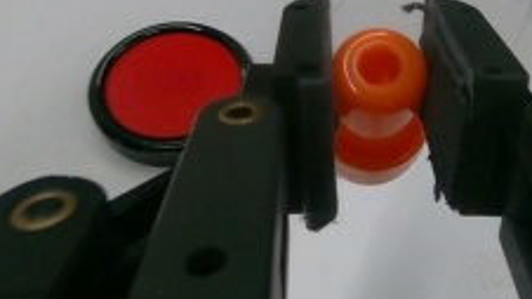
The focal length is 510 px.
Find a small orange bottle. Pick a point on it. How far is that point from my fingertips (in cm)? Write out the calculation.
Where the fingertips would meet: at (363, 65), depth ≈ 10.8 cm
Small orange bottle: at (380, 69), depth ≈ 10.7 cm
Ahead = object depth - fingertip depth = 10.7 - 10.8 = -0.1 cm
Right of the fingertips ≈ 0.3 cm
Down from the fingertips ≈ 0.1 cm
Total distance = sqrt(ahead^2 + right^2 + down^2) = sqrt((-0.1)^2 + 0.3^2 + 0.1^2) = 0.3 cm
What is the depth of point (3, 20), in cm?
24.0
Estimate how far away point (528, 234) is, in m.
0.080
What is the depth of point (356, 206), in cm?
20.3
